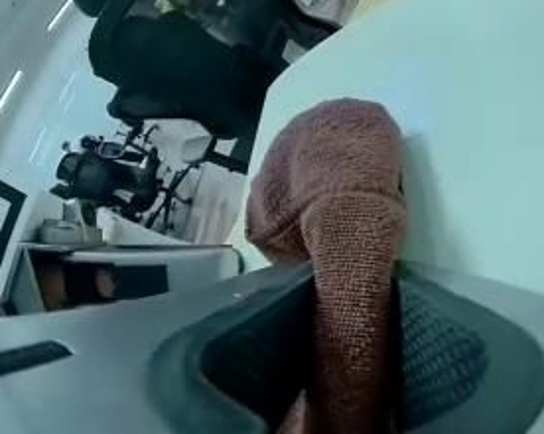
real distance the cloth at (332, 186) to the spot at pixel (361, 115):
0.03 m
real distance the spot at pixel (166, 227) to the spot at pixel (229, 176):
1.11 m
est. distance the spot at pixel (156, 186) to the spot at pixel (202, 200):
0.54 m
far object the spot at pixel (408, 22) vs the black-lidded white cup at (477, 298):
black-lidded white cup not found
